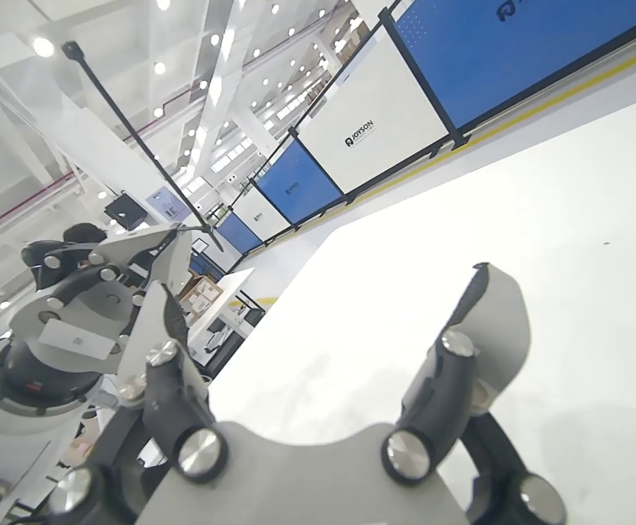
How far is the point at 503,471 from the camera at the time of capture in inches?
2.61

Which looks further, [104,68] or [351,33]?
[351,33]

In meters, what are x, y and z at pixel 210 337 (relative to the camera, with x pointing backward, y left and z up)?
(-3.140, 1.240, -0.887)

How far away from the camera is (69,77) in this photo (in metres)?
3.67

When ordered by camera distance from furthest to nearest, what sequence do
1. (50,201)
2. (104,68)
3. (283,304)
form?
(50,201) > (104,68) > (283,304)

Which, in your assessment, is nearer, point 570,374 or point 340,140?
point 570,374

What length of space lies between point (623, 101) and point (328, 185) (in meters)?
2.55

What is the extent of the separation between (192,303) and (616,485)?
6.075 ft

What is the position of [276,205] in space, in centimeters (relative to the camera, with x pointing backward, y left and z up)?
(-441.4, 63.6, 92.6)

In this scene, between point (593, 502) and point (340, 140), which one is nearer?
point (593, 502)

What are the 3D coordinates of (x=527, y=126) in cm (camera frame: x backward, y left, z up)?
(-171.1, -130.6, 84.0)

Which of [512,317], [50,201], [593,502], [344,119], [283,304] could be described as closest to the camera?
[512,317]

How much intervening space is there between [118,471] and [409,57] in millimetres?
2665

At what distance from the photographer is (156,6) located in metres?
3.86

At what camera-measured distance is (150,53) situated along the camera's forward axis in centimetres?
425.7

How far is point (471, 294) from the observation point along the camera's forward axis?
0.289 feet

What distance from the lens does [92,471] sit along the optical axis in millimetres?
59

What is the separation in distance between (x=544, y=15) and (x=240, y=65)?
511.3cm

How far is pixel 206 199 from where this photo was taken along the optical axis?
598.9cm

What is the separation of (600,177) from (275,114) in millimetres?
6330

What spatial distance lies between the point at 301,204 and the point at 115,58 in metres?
3.52

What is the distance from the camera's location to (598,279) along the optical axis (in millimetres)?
197

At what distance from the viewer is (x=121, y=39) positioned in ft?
12.66
